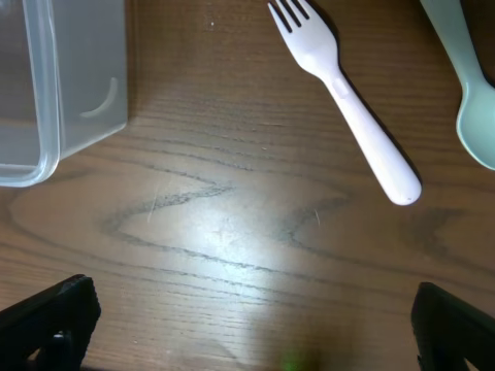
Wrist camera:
required fingertip move to reach the white fork near (310, 42): Right: 1 in, up: 3 in, forward: 6 in.
the spoon near (487, 122) relative offset (hand frame): Right: 6 in, up: 1 in, forward: 5 in.
